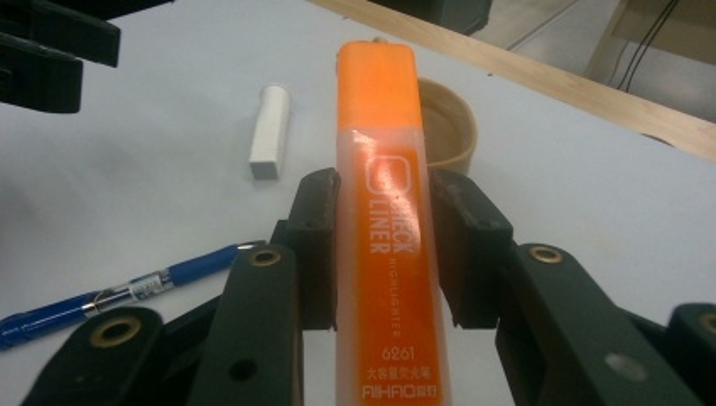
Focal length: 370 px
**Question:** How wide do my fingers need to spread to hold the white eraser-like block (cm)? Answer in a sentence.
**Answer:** It measures about 2.1 centimeters.

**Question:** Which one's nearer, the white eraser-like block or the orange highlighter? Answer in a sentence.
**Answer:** The orange highlighter is the nearer one.

